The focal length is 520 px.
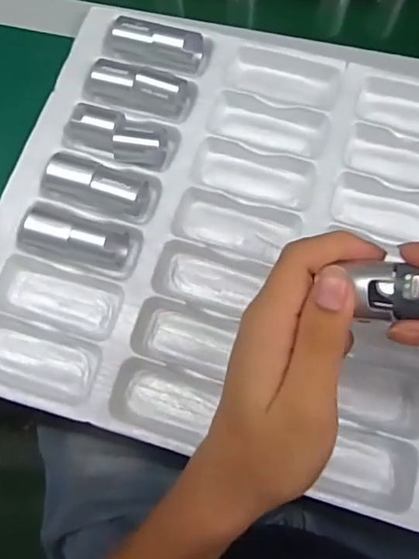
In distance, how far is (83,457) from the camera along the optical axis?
1.785ft

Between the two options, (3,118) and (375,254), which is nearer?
(375,254)

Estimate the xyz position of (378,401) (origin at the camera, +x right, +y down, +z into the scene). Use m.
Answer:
(0.116, 0.080, 0.368)

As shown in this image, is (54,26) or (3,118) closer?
(54,26)

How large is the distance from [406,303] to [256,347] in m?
0.070

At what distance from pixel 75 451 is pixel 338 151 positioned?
15.07 inches

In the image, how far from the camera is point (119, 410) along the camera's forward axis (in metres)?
0.364

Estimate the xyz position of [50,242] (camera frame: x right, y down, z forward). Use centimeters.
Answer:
(-11.4, -3.0, 38.0)

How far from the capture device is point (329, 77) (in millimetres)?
415

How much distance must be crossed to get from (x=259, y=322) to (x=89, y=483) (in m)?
0.366

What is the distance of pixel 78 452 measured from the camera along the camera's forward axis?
544 millimetres

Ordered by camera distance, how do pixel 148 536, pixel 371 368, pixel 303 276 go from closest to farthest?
pixel 303 276
pixel 148 536
pixel 371 368

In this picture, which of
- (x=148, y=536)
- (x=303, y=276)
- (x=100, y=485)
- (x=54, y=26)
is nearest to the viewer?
(x=303, y=276)

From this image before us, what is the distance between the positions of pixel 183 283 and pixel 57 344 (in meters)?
0.099

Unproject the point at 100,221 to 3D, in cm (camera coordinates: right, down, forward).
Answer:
(-8.0, -4.6, 38.5)

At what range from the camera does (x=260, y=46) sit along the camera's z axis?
1.358 feet

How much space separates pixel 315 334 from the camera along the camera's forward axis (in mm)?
235

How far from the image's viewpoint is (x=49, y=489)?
0.539m

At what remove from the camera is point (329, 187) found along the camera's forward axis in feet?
1.259

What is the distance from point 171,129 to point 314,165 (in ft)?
0.377

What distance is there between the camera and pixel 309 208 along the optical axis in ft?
1.254

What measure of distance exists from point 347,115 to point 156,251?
18.1cm

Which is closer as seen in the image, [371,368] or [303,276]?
[303,276]
